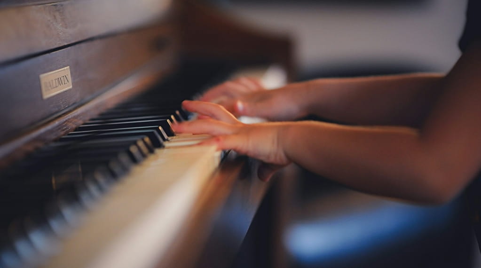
Q1. Checking: how far is the black piano key near (119, 134) from the baldwin nameplate near (55, 82) (metres)? Number only.
A1. 0.09

Q2. Give me a length estimate for the black piano key near (119, 134). I need it in metres. Number only.
A2. 0.09

Q3. What's the distance from my viewpoint to the black piano key near (119, 134) (metres)? Number only.
A3. 0.70

Q4. What depth does the camera see the baldwin nameplate near (55, 82) at (metres)? Number only.
A4. 0.72

